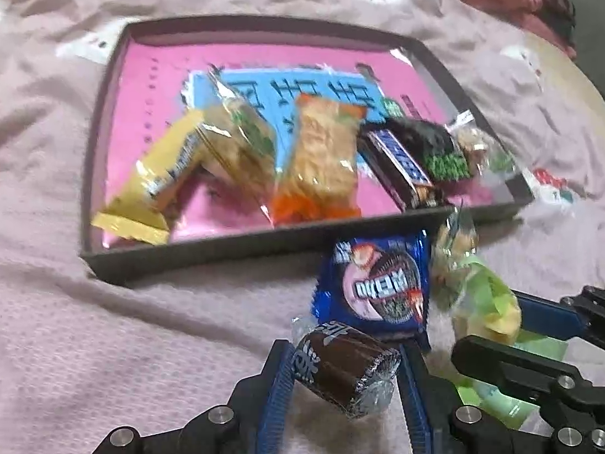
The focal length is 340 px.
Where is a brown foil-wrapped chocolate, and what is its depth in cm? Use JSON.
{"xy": [347, 370], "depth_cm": 10.3}
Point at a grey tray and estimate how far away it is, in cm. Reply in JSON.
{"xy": [245, 249], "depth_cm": 15.5}
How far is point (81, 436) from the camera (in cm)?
10.0
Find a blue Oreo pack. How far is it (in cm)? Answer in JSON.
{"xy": [380, 290], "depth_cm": 17.0}
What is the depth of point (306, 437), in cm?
14.2
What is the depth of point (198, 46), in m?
0.235
